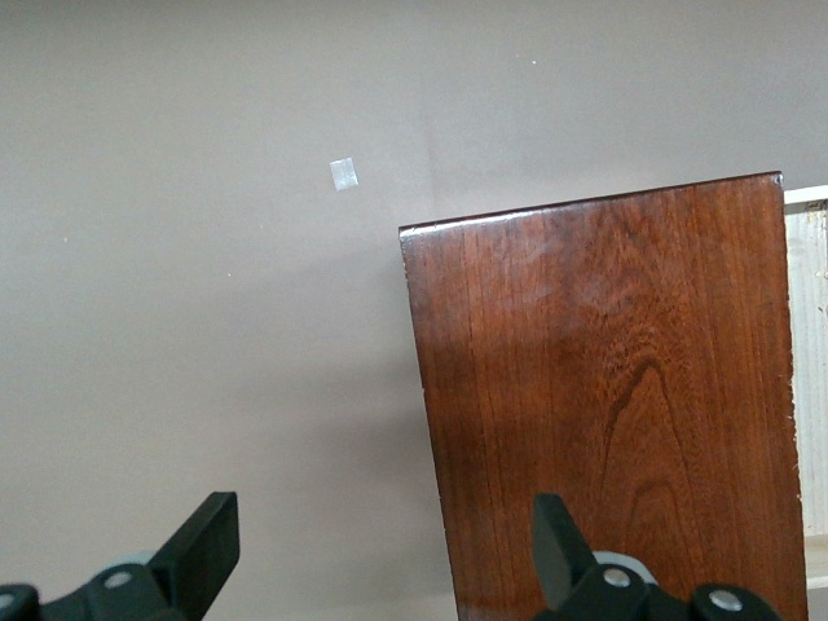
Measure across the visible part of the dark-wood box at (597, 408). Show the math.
Actual span ≈ 25.4 cm
Endpoints: (427, 419), (792, 396)
Span in the image = √((792 − 427)² + (419 − 396)²) = 366 px
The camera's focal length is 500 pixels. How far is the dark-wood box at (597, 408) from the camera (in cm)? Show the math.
Depth = focal length × actual span ÷ span in the image = 500 × 25.4 ÷ 366 = 34.7 cm
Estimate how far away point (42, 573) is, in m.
0.59
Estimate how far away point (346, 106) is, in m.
0.52
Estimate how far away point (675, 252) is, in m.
0.33
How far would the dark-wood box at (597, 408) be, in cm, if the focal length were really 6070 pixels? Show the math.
Depth = focal length × actual span ÷ span in the image = 6070 × 25.4 ÷ 366 = 421.3 cm
